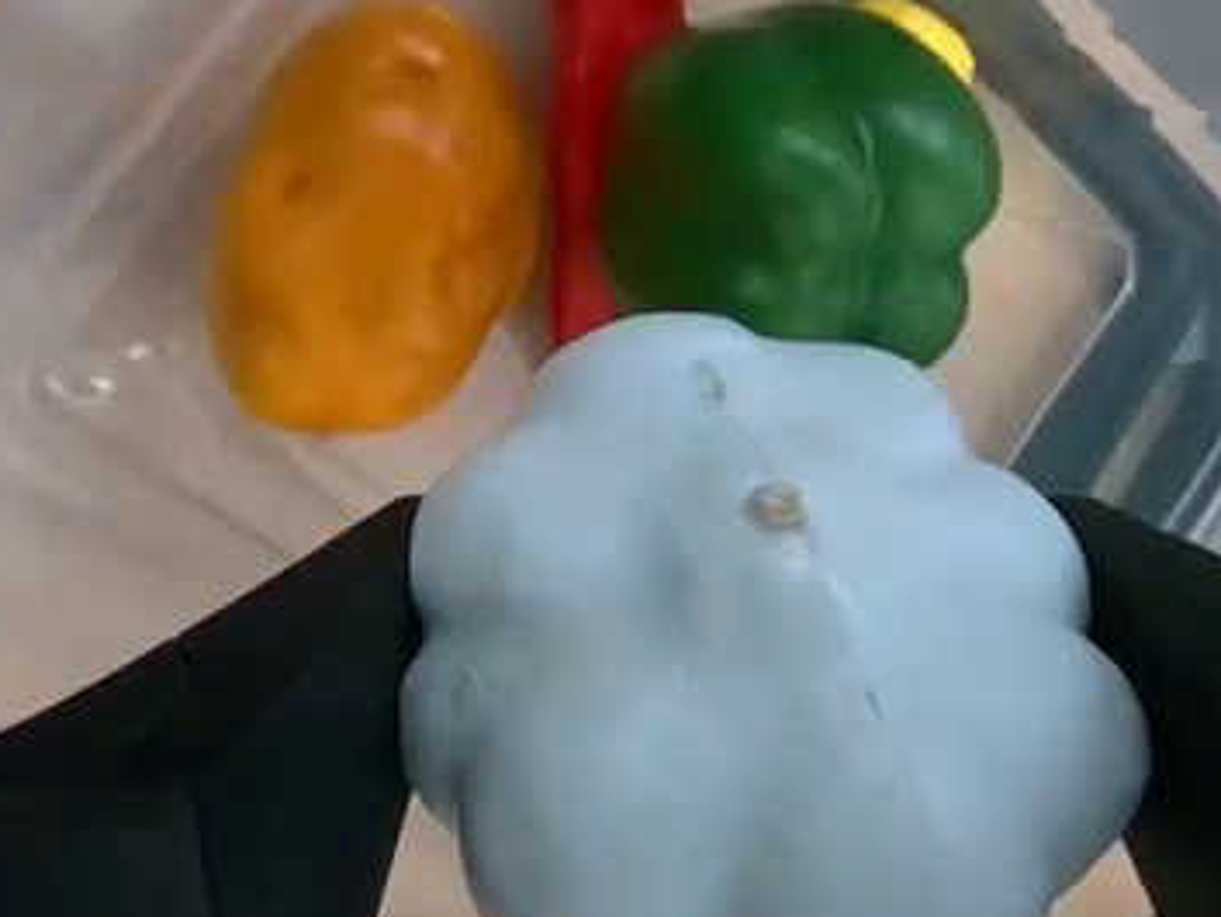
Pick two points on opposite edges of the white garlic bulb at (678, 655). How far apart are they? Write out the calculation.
Physical span ≈ 5.2 cm
Opposite edges: (416, 655), (1105, 655)
Span in the image = 1105 - 416 = 689 px
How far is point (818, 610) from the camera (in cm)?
7.7
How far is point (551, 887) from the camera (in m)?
0.07
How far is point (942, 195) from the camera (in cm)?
20.5
